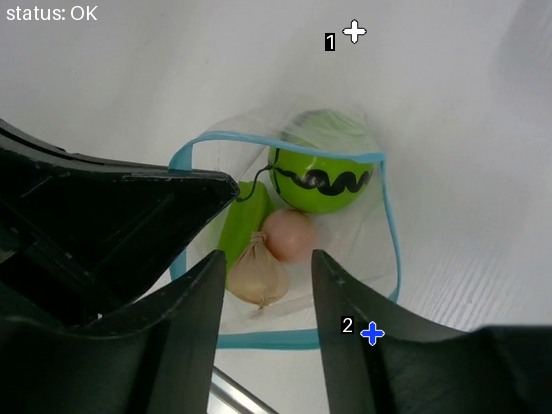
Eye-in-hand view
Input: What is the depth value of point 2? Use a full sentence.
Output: The camera's distance to point 2 comes out to 6.6 centimeters.
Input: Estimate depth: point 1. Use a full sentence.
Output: Point 1 has a depth from the camera of 31.7 centimeters.
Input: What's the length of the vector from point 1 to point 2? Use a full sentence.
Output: Point 1 and point 2 sit about 32.1 centimeters from each other.
